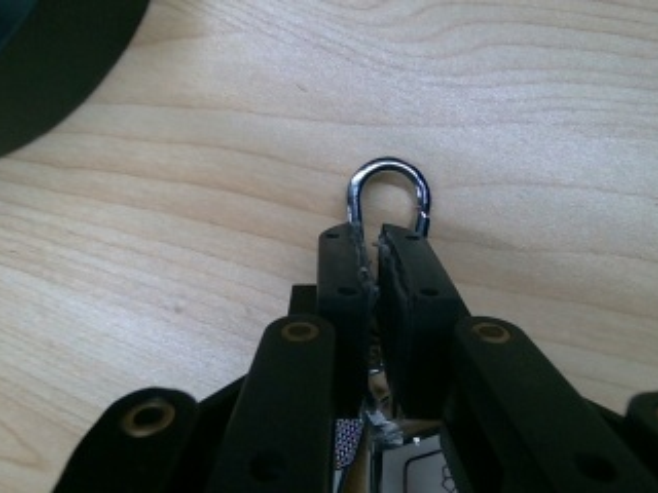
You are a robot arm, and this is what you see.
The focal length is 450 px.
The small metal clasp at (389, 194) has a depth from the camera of 11.6 centimetres.
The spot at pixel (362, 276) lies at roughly 8.2 centimetres from the camera.
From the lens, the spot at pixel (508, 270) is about 11.2 centimetres away.
